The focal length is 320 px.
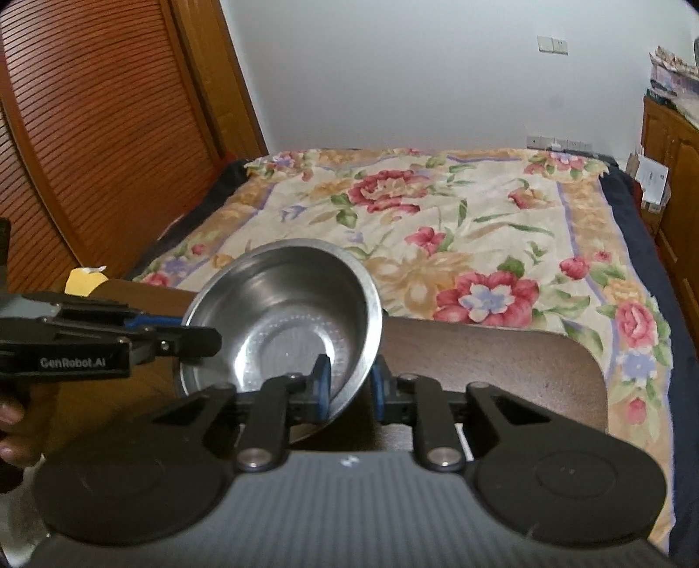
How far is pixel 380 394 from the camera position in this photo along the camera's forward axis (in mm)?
102

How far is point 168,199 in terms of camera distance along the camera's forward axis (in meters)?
1.030

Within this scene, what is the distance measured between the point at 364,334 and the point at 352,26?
1977mm

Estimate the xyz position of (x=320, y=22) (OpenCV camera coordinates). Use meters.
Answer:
(-0.188, -1.571, 1.436)

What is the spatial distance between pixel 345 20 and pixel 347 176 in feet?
3.844

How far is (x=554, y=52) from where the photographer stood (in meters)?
1.118

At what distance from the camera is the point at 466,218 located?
809mm

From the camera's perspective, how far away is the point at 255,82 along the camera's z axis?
1864 millimetres

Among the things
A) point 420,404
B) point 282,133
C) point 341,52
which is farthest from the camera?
point 282,133

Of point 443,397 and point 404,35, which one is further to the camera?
point 404,35

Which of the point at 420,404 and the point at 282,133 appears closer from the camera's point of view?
the point at 420,404

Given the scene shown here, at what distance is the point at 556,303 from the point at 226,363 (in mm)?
594

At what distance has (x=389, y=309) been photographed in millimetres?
639

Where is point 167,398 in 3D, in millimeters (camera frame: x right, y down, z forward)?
(-164, 99, 240)

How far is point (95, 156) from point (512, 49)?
6.355ft

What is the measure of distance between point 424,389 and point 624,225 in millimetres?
938

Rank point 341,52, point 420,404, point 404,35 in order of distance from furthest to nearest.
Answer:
1. point 341,52
2. point 404,35
3. point 420,404

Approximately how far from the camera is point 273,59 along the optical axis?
67.04 inches

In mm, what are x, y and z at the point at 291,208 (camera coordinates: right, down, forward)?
(-200, -254, 1023)

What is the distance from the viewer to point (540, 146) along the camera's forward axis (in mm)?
1547

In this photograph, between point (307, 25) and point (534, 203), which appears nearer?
point (534, 203)

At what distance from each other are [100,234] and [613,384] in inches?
52.68

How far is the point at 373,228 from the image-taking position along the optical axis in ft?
2.779
